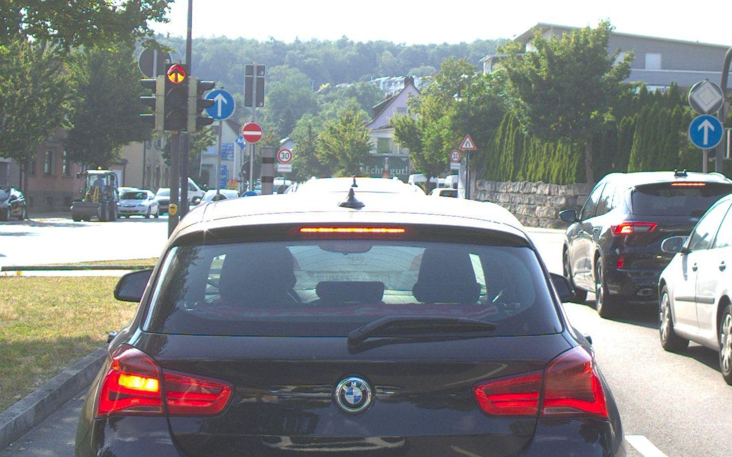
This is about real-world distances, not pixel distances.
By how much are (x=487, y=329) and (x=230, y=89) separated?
2749 cm

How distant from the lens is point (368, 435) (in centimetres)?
484

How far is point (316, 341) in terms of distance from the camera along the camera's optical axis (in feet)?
16.4

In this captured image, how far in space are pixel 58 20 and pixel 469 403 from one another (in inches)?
503

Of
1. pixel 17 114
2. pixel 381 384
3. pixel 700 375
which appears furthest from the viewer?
pixel 17 114

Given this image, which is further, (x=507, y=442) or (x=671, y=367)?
(x=671, y=367)

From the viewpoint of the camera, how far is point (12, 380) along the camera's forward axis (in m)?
11.6

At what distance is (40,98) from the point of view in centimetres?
7568

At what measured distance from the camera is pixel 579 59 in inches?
2403

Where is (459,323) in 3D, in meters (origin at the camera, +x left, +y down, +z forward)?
(-0.30, 0.30, 5.45)

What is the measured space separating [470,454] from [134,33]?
41.1 feet

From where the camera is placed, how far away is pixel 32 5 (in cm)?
1589

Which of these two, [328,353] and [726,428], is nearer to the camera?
[328,353]

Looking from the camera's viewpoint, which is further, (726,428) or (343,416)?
(726,428)

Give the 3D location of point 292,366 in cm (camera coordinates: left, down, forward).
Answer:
(21, 39, 484)

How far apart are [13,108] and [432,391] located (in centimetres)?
7302

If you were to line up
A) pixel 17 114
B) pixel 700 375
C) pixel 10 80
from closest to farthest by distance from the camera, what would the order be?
1. pixel 700 375
2. pixel 10 80
3. pixel 17 114

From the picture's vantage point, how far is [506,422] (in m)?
4.94

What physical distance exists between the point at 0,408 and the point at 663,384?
204 inches

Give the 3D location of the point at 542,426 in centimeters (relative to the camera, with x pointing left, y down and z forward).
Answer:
(-52, 57, 500)

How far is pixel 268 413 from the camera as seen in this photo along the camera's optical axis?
4.93 m

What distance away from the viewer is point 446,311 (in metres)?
5.55

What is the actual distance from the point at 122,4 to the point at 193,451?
46.2ft
